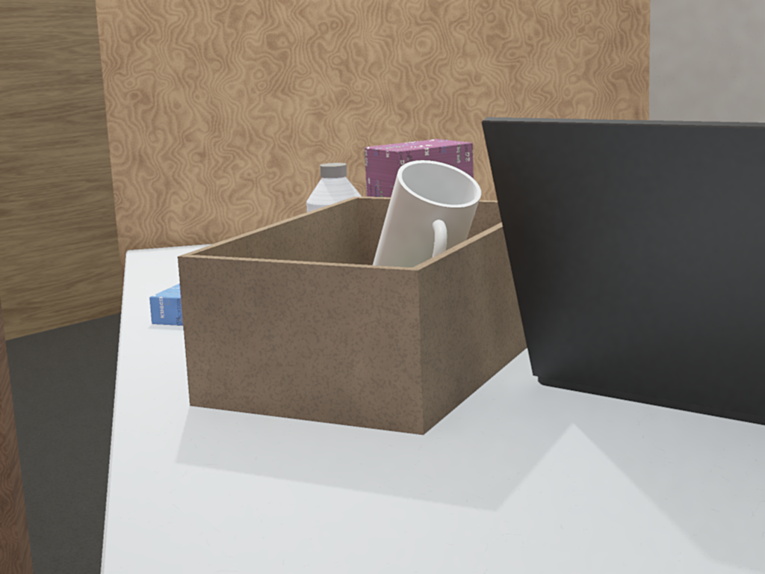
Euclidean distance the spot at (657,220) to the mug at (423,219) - 238 mm.
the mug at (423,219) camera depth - 956 mm.
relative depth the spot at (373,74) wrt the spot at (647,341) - 752 mm.
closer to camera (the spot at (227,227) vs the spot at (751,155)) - The spot at (751,155).
